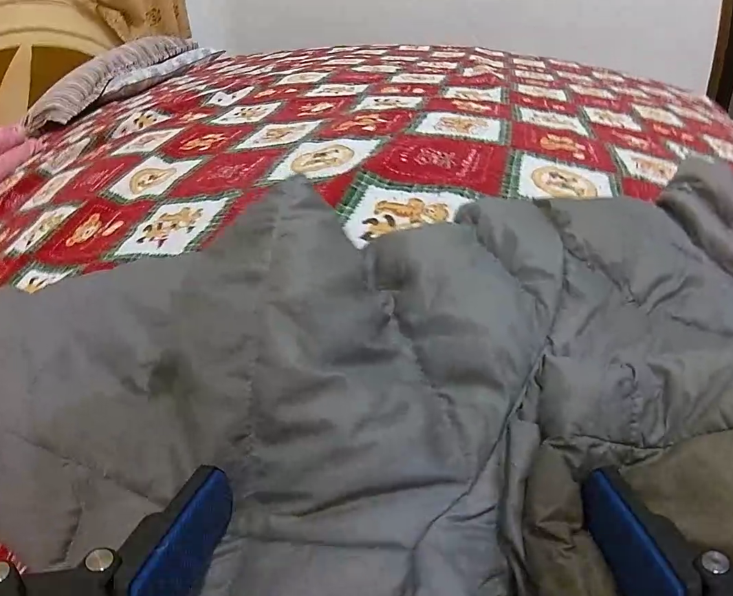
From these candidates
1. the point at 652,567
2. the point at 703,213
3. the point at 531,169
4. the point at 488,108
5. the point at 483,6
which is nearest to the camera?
the point at 652,567

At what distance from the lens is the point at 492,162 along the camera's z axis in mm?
296

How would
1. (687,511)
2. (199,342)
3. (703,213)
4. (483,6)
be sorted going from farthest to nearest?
(483,6) > (703,213) > (199,342) > (687,511)

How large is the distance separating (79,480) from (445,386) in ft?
0.401

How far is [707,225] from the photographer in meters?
0.191

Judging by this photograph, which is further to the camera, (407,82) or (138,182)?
(407,82)

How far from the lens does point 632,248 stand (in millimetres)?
172

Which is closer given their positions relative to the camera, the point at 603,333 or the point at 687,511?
the point at 687,511

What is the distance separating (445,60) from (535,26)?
1.146 meters

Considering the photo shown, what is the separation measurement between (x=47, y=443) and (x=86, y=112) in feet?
3.810

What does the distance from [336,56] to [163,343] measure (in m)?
0.928

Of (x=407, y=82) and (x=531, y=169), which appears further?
(x=407, y=82)

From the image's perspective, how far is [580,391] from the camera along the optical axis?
0.115 meters

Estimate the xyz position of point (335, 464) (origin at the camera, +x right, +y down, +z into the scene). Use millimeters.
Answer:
(-8, 42, 101)

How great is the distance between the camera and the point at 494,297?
6.00 inches

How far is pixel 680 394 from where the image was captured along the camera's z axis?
0.359 ft

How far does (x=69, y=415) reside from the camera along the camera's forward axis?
0.403 ft

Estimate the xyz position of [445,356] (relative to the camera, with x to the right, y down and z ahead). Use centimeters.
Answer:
(2.5, 1.8, 13.0)

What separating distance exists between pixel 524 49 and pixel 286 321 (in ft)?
6.379

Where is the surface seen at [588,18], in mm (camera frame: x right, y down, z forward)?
(917, -1264, 1366)

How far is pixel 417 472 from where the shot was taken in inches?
3.90

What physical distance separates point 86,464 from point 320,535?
0.084m

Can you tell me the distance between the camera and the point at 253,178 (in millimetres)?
324
